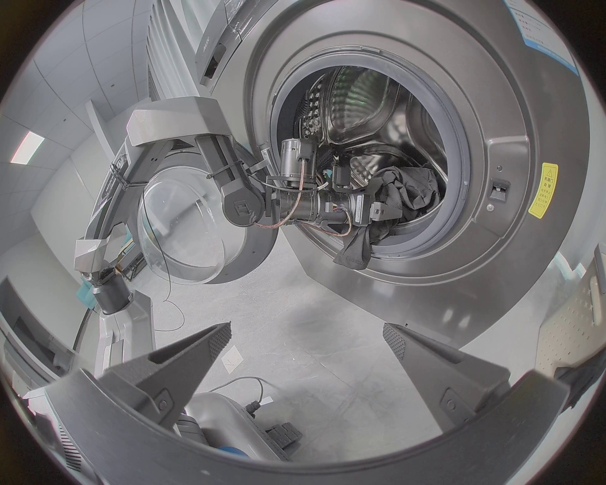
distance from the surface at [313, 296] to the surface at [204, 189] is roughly 20.8 inches
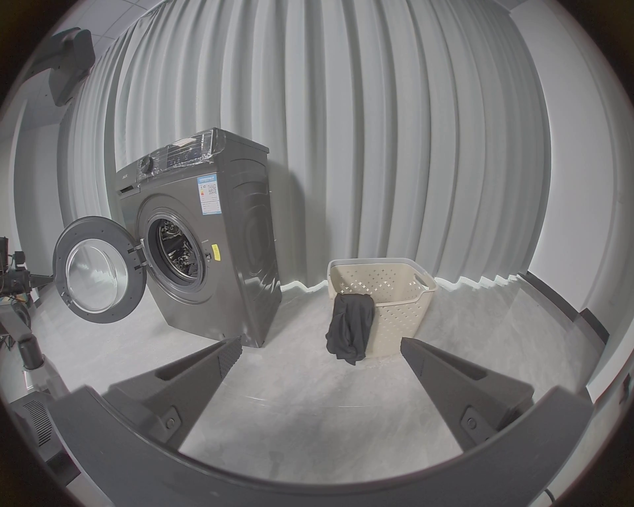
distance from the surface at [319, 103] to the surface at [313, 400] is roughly 52.7 inches
